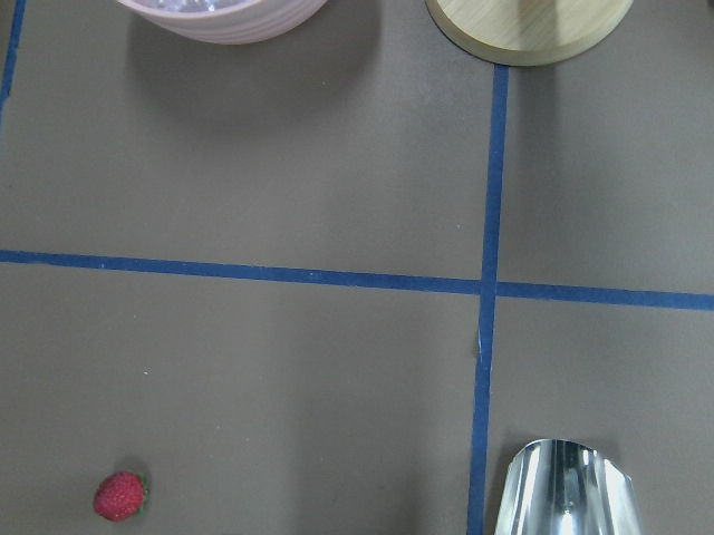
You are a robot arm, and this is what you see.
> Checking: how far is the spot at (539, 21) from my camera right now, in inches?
13.6 inches
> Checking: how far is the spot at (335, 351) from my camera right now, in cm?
35.8 centimeters
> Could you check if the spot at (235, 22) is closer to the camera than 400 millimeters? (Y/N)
Y
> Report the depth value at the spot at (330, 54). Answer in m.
0.382 meters
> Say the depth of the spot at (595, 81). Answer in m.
0.349 meters
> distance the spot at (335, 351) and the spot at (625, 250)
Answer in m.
0.203 meters
